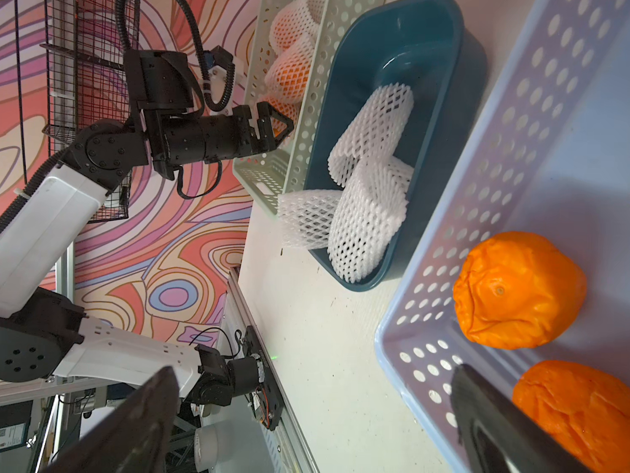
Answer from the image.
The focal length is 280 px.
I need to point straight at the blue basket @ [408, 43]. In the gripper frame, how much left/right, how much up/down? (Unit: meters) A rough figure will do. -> In the tool frame, pointing the fingers straight at the blue basket @ [408, 43] calls for a shift of 0.09 m right and 0.11 m up.
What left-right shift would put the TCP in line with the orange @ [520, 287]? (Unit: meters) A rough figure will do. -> In the left-right direction, the orange @ [520, 287] is displaced from the claw by 0.12 m right.
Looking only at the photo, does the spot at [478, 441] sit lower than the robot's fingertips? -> Yes.
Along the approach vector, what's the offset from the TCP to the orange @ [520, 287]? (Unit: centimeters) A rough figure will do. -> The fingertips would draw even with the orange @ [520, 287] after a forward move of 7 cm.
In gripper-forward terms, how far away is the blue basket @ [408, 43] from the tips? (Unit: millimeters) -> The blue basket @ [408, 43] lies ahead of the gripper tips, along the gripper axis, by 284 mm.
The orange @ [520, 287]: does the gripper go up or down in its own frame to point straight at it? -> To aim directly at the orange @ [520, 287], the end effector must shift, in its own frame, down.
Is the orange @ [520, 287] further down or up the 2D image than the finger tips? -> The orange @ [520, 287] is further up in the 2D image.
